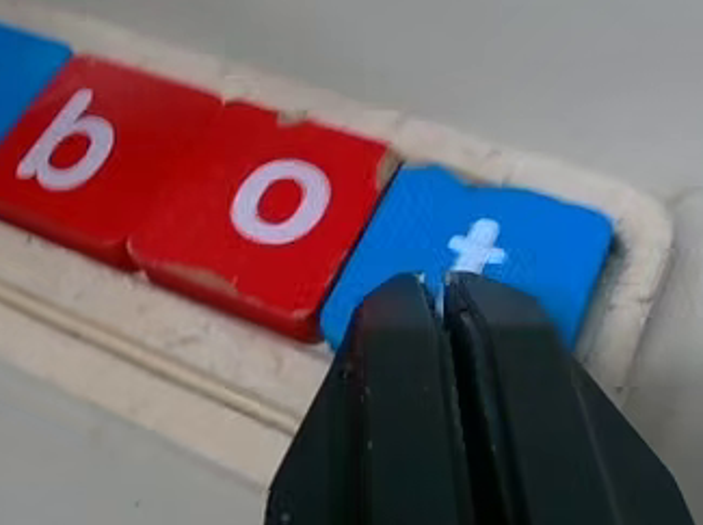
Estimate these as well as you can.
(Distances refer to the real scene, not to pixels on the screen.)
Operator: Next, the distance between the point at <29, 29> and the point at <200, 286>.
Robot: 0.073 m
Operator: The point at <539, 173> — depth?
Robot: 0.129 m
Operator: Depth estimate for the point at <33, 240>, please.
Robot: 0.135 m
